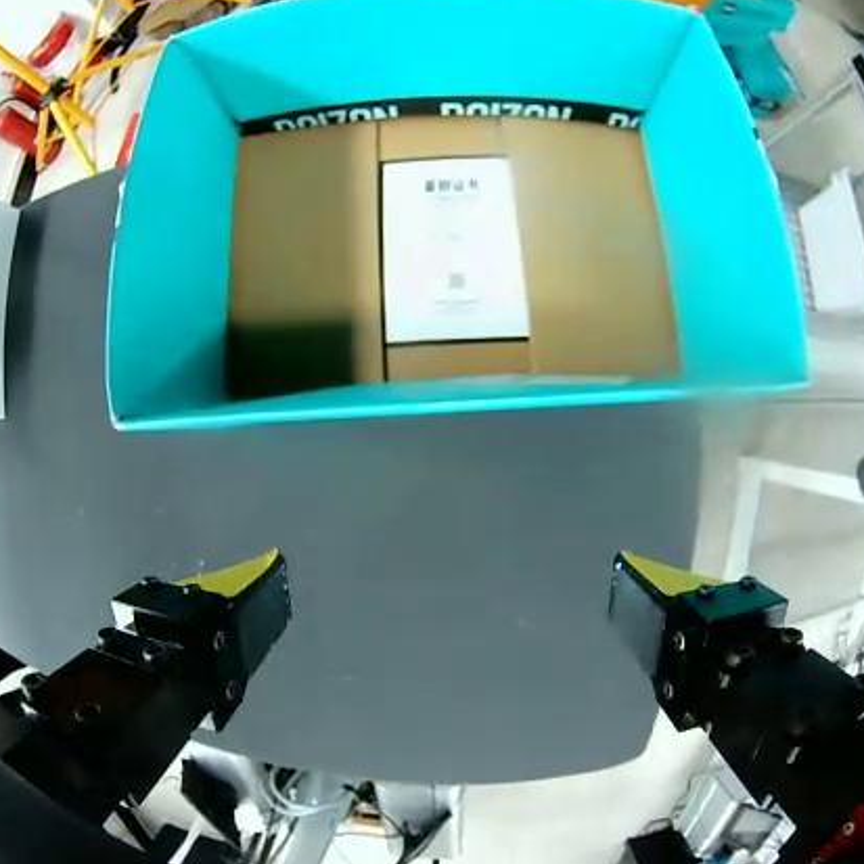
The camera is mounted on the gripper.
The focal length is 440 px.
Q: I'm about to grab the white paper sheet. How wide is it?
A: 11.4cm
Q: Depth estimate for the white paper sheet, please.
A: 34.5cm
